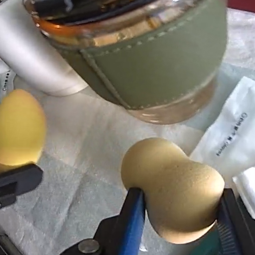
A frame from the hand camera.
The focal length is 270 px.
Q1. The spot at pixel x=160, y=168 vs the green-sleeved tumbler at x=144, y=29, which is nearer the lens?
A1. The green-sleeved tumbler at x=144, y=29.

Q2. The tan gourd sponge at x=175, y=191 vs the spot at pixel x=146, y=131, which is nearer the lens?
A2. The tan gourd sponge at x=175, y=191.

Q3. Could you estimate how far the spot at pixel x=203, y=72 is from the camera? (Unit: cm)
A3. 12.0 cm.

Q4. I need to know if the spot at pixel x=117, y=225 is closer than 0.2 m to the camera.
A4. Yep.

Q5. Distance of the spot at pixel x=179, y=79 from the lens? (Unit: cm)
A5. 11.5 cm.

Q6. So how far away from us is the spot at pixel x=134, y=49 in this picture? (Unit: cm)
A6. 9.3 cm.

